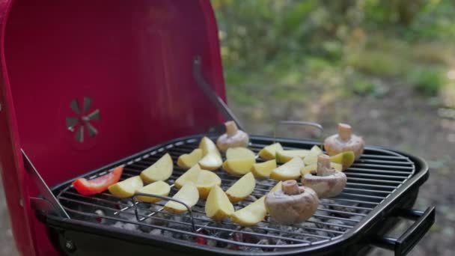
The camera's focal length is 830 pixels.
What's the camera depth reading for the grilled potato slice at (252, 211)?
32.8 inches.
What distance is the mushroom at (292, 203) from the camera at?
31.3 inches.
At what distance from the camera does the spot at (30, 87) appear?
38.0 inches.
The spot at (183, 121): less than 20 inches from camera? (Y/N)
N.
